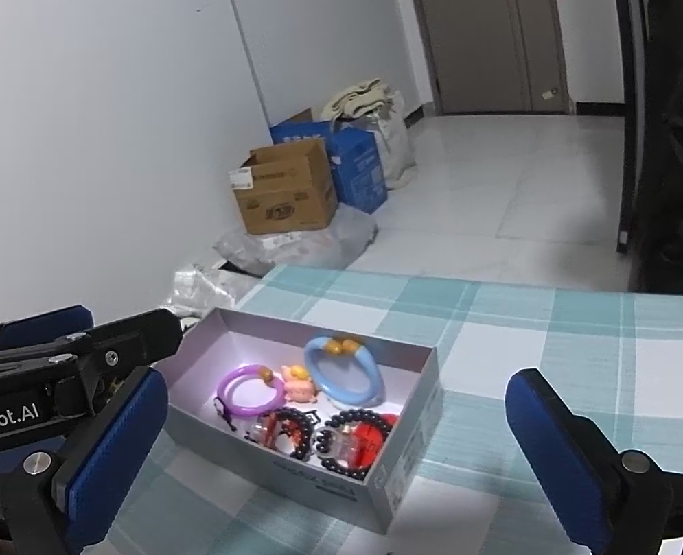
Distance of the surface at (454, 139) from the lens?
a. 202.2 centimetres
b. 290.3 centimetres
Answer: a.
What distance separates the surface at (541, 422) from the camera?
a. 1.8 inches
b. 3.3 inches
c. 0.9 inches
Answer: b.
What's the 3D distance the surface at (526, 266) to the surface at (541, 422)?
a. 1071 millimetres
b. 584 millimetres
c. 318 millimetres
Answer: a.
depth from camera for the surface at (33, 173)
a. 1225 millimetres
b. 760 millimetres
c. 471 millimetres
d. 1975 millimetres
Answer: b.
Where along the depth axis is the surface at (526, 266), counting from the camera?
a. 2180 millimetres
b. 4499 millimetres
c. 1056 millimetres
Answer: c.
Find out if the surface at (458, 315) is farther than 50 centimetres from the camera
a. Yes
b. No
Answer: b.
